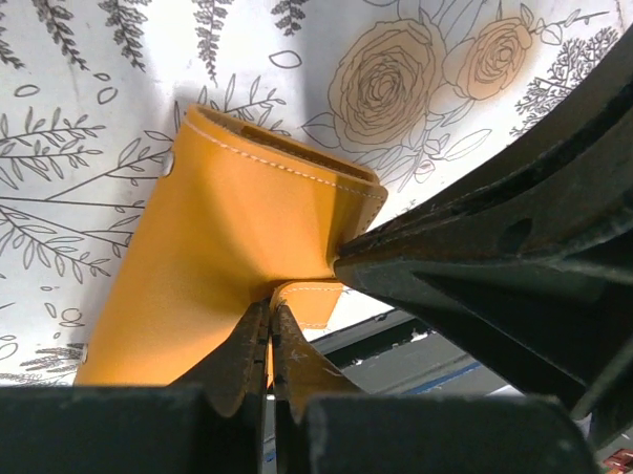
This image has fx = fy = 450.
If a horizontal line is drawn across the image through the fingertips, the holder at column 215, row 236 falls above it.
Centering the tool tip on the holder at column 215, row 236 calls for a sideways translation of 14 millimeters to the left.
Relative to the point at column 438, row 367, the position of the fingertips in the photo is higher.
